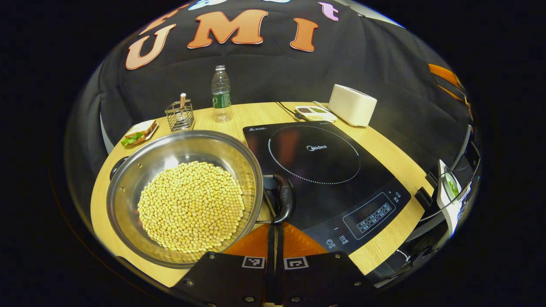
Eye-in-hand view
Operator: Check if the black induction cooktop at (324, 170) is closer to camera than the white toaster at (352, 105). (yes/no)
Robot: yes
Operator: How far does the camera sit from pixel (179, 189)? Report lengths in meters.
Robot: 0.199
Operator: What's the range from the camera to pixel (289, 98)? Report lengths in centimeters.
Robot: 73.2
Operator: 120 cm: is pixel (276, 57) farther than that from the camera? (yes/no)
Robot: no
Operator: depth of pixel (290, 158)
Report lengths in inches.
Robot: 9.2
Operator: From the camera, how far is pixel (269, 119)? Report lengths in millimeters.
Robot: 506
